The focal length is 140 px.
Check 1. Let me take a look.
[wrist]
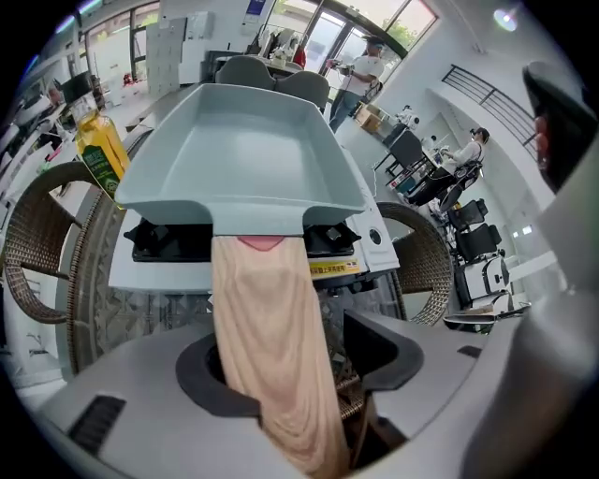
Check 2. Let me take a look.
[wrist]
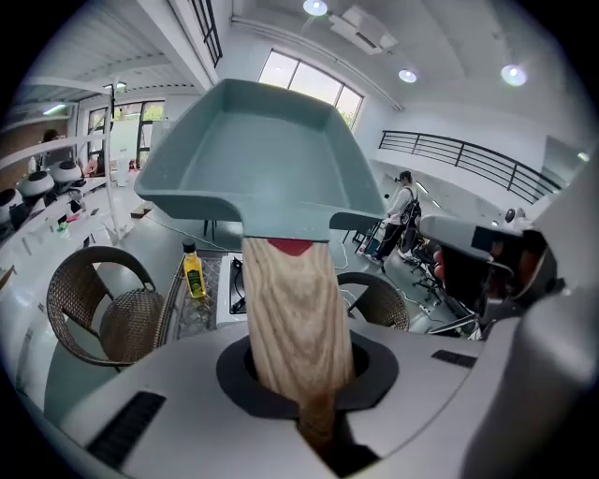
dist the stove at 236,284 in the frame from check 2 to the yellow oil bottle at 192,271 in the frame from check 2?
Estimated: 14cm.
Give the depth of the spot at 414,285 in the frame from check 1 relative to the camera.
Looks like 54cm.
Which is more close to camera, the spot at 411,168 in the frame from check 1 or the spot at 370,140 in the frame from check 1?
That's the spot at 411,168 in the frame from check 1.
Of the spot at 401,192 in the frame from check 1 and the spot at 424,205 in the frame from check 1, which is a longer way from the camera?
The spot at 424,205 in the frame from check 1 is the farther one.
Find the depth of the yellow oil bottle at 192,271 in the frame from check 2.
Estimated at 33cm.
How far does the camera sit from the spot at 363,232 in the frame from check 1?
Depth: 18cm.
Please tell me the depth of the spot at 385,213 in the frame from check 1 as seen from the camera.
Close to 59cm.
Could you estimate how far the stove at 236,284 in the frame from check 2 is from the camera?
Looks like 41cm.
